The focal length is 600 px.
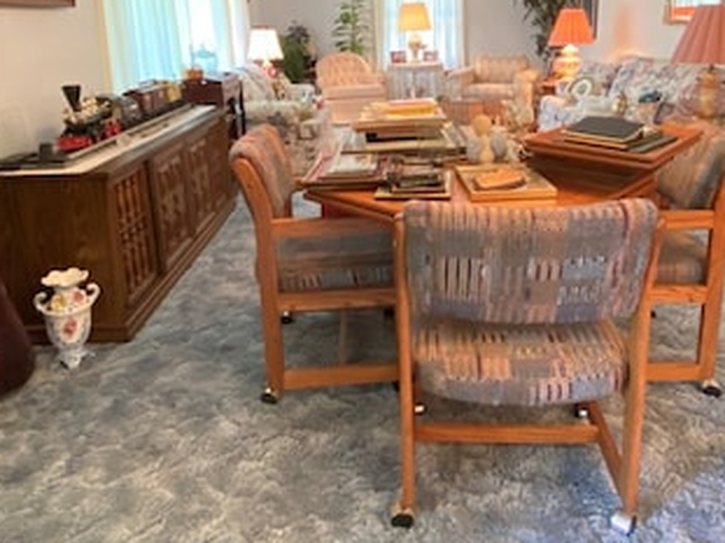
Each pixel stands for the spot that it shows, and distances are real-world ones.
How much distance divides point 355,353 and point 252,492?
72 cm

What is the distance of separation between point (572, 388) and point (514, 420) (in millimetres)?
634

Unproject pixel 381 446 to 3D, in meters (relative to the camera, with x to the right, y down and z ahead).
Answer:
(0.06, 0.50, 1.95)

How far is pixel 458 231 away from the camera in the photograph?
119 cm

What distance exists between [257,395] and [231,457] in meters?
0.31

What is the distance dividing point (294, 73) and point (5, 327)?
621 cm

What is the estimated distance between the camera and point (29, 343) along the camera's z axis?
2.32 meters

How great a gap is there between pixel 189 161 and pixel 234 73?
2.52m

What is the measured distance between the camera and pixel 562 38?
19.0 ft

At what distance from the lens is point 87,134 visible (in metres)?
2.73

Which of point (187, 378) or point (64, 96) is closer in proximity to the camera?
point (187, 378)

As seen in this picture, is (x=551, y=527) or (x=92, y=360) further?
(x=92, y=360)

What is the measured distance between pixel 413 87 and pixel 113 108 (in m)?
4.37

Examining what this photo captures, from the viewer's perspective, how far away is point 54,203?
94.5 inches

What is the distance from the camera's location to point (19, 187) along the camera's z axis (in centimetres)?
237

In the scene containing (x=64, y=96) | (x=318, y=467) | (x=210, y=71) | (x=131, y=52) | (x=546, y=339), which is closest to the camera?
(x=546, y=339)

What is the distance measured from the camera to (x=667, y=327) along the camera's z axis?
2465mm

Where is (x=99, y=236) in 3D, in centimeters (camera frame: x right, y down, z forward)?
(-103, -17, 244)

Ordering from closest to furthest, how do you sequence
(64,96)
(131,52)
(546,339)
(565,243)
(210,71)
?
(565,243), (546,339), (64,96), (131,52), (210,71)

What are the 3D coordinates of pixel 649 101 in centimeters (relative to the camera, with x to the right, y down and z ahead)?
(218, -130, 428)

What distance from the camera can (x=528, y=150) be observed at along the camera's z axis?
6.27 feet

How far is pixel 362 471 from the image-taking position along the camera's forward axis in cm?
187

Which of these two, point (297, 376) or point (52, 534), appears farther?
point (297, 376)
